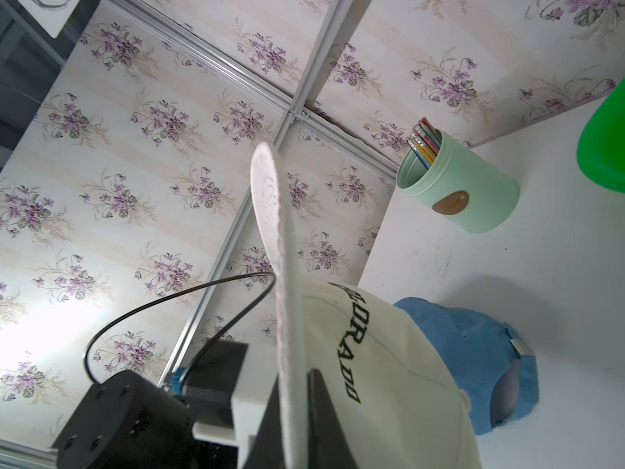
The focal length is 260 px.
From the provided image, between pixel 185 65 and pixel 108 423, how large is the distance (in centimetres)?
80.3

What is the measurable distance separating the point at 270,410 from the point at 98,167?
2.630 ft

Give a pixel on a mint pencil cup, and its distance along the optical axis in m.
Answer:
(460, 190), 0.423 m

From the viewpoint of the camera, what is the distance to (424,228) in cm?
61.8

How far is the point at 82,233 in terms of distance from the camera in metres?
0.618

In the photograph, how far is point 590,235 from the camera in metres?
0.336

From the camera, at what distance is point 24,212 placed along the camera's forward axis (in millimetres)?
579

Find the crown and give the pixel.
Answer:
(384, 357)

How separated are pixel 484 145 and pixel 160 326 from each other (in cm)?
85.8

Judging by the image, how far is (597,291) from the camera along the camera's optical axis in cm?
30.9

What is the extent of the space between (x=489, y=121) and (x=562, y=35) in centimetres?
17.9

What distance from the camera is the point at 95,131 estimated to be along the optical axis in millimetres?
630

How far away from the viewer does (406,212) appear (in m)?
0.718

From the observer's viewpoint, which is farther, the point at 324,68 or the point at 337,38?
the point at 324,68

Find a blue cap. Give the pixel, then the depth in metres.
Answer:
(476,344), 0.320 metres

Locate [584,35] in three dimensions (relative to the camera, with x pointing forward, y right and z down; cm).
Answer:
(37.3, 35.9, -24.7)

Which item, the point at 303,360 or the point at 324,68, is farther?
the point at 324,68

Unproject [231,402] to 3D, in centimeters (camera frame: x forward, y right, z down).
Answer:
(12.3, -3.9, 7.4)

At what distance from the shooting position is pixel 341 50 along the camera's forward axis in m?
0.566

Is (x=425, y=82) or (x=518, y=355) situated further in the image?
(x=425, y=82)
